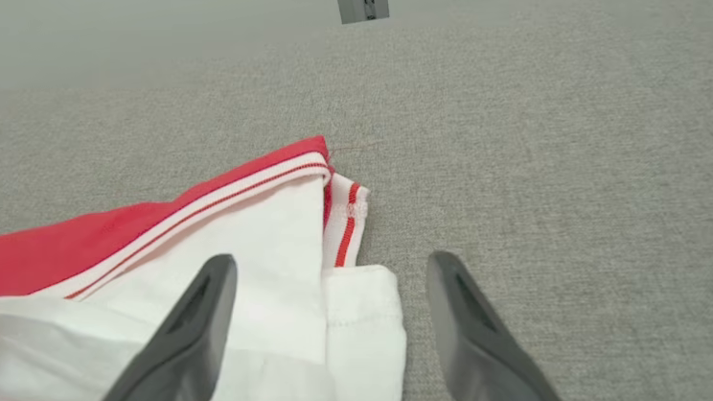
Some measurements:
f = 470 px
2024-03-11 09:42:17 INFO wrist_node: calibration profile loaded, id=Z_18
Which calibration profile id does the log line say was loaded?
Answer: The log line says profile Z_18 was loaded.
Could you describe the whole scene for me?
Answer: A piece of white and red fabric with striped trim lies folded on a plain grey surface. Two dark, blurry gripper fingers reach in from the bottom of the view, and a small grey object sits at the top edge.
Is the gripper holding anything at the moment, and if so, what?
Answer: Nothing that I can see
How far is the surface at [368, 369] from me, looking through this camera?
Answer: around 5.7in
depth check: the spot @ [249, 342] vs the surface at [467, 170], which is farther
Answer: the surface at [467, 170]
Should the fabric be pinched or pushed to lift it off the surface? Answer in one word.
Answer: Pinched
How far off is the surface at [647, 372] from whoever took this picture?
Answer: around 5.5in
